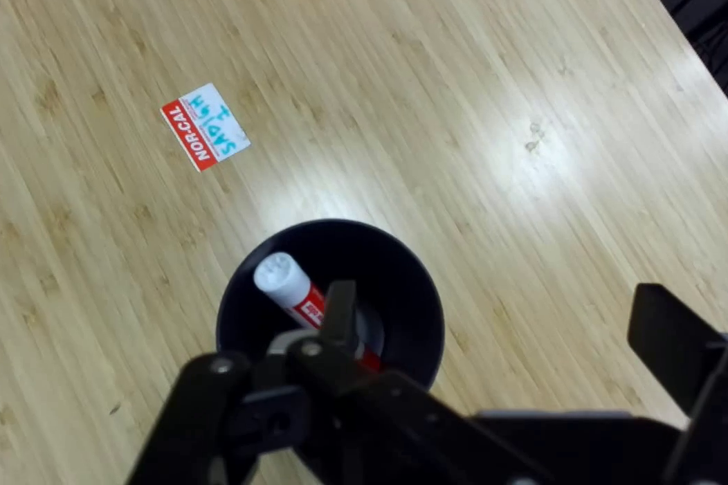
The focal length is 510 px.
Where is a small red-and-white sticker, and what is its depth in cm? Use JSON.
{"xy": [203, 122], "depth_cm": 32.6}
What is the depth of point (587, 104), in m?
0.362
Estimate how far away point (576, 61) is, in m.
0.368
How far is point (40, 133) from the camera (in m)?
0.312
